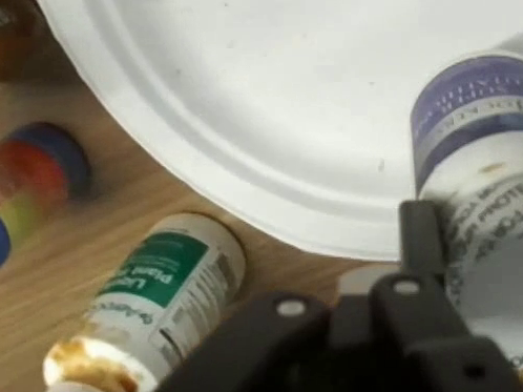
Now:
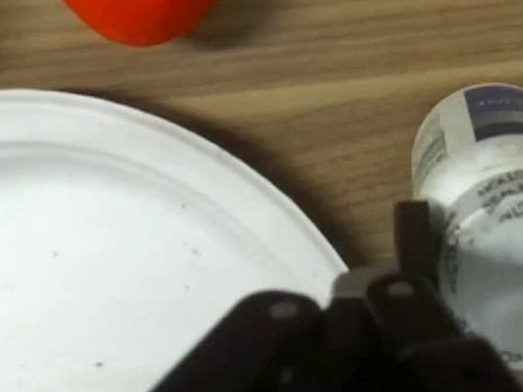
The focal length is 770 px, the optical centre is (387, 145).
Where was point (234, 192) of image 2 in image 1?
out of view
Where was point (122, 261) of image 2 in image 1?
out of view
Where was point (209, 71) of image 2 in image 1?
out of view
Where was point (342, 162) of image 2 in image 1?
out of view
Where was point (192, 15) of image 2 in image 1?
out of view
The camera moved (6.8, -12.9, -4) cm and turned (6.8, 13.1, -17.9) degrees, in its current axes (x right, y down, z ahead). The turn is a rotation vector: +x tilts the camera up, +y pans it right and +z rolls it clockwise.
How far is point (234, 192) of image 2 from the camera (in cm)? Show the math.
Same point in image 1: out of view, so can't triangulate
Estimated depth: about 22.9 cm
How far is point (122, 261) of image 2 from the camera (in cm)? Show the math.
Same point in image 1: out of view, so can't triangulate
Estimated depth: about 25.7 cm
